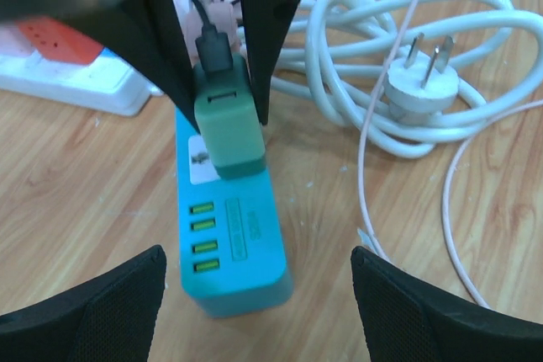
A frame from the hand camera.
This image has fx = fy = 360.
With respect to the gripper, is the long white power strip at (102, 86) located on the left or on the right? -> Left, as far as I can tell.
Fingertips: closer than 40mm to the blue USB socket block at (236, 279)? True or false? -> True.
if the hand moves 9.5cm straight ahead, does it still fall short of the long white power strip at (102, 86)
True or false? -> True.
